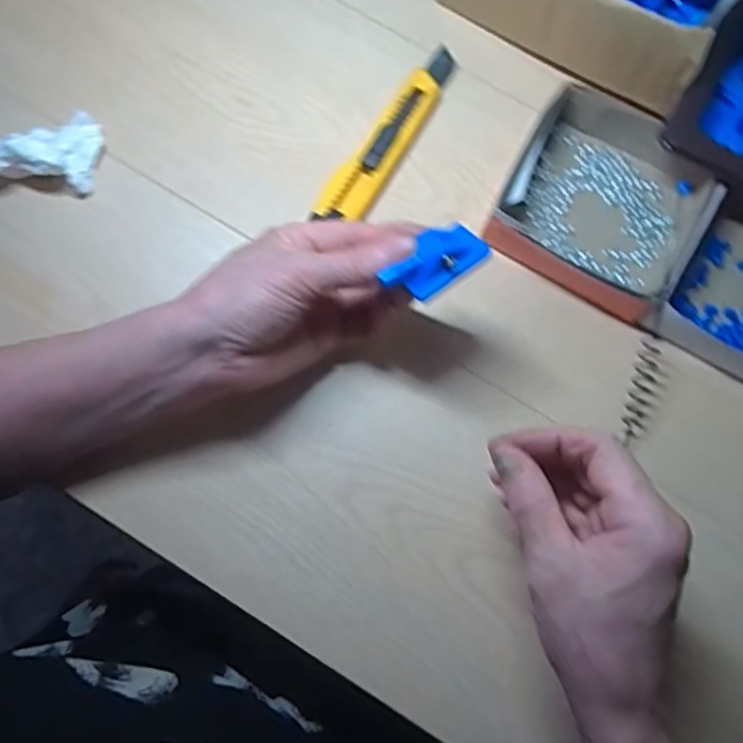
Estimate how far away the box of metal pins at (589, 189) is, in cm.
41.8
